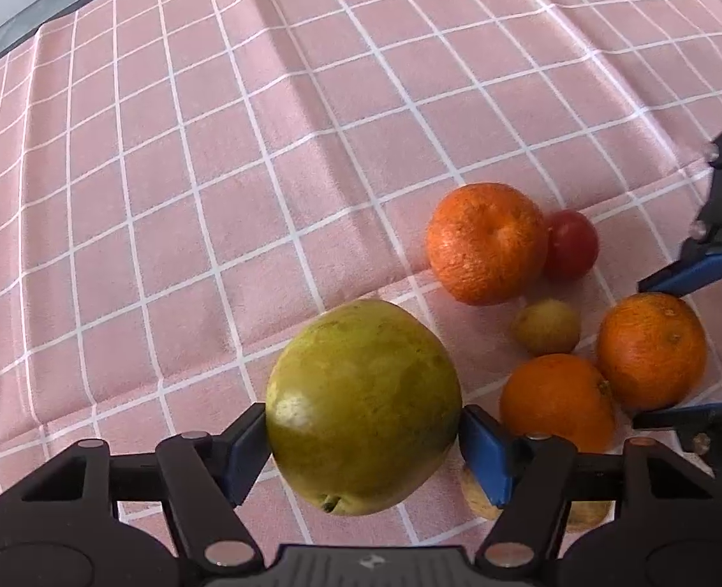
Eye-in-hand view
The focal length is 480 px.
- How far from the camera would you say the pink checked cloth at <242, 143> is? Answer in a sentence. Don't guess: give "unknown" if it isn't shown.
- From the look of it, the pink checked cloth at <242, 143> is 22.2 centimeters from the camera.
- Give a pixel on the big green pear, and its distance along the optical axis in centimeters. Don't guess: give "unknown" if it isn't shown.
- <363, 408>, 11.9 centimeters
- Depth to pixel <365, 57>, please. Tell me briefly.
- Pixel <365, 57> appears at a camera distance of 23.5 centimeters.
- What depth would a depth sensor at the camera report for pixel <401, 408>? Tell me briefly.
- Pixel <401, 408> lies at roughly 12.0 centimeters from the camera.
